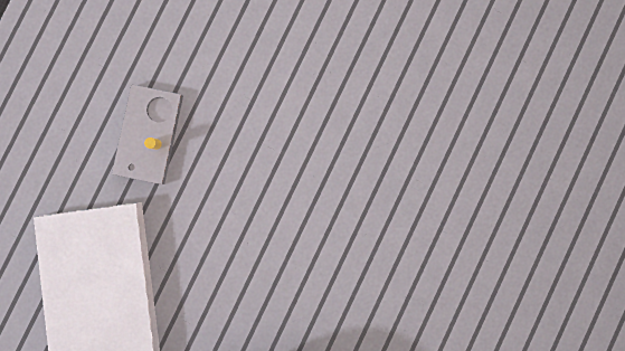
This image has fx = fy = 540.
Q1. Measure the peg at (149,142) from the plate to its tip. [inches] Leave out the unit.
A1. 1.3

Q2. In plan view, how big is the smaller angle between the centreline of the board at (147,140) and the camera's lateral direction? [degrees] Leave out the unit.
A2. 79

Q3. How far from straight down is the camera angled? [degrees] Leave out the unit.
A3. 3

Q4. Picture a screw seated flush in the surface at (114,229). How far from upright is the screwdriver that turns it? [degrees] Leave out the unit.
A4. 0

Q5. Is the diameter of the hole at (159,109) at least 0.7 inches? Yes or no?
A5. Yes.

